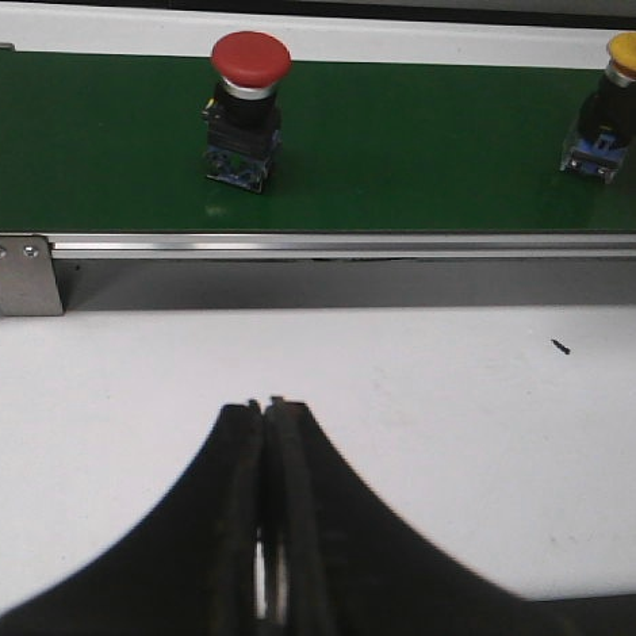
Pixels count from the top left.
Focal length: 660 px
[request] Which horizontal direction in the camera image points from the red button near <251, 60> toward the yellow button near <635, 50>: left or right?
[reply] right
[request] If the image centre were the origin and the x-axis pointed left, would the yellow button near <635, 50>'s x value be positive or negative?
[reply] negative
